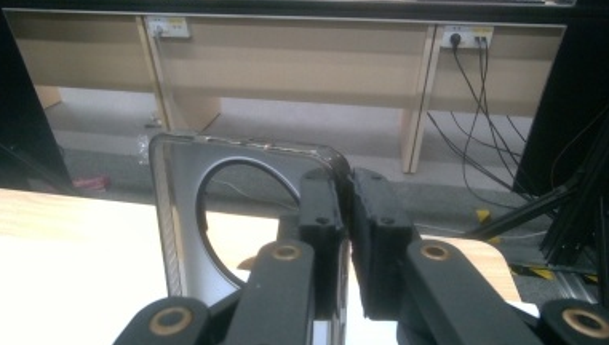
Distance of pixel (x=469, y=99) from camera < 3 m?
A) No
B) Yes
B
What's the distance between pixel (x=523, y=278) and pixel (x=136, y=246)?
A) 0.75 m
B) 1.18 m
B
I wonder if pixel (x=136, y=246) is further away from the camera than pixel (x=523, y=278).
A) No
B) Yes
A
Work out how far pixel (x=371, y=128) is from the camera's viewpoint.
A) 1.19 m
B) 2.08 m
B
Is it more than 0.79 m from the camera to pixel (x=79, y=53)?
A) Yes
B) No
A
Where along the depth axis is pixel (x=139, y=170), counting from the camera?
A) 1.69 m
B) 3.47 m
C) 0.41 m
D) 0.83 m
A
